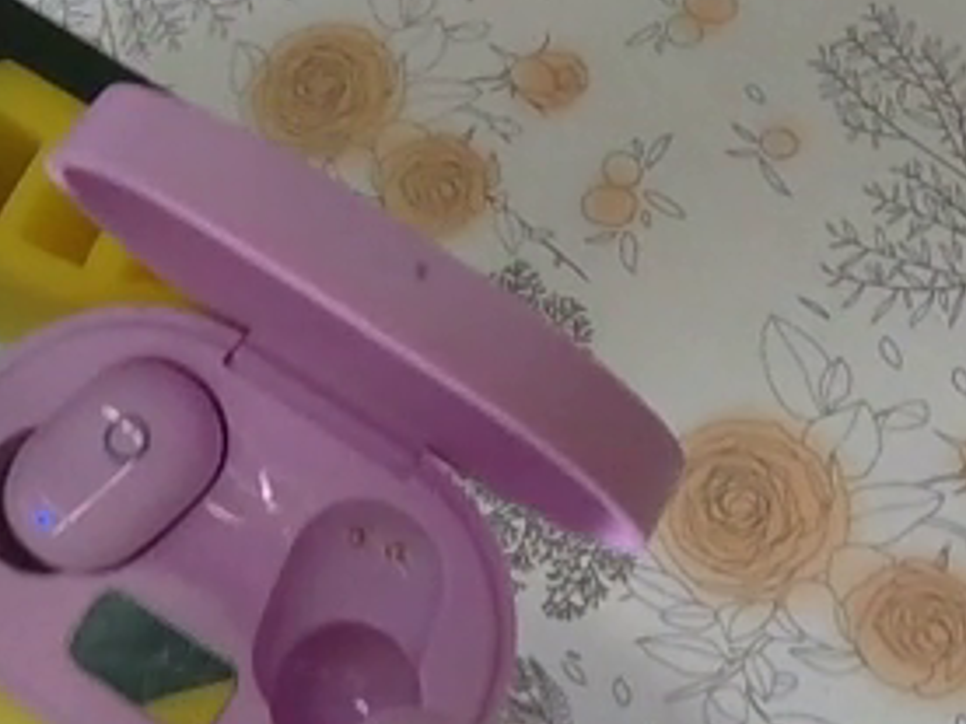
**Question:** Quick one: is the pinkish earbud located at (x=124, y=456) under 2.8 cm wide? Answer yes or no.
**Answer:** yes

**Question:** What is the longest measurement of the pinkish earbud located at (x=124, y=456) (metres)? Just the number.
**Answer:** 0.022

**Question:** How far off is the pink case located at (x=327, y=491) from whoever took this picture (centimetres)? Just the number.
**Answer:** 12.8

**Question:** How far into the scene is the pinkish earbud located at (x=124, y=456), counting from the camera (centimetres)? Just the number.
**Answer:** 12.5

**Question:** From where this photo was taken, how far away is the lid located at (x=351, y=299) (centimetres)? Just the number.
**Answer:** 9.8

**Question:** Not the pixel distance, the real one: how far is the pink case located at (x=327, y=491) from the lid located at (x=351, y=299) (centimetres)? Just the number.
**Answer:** 3.6

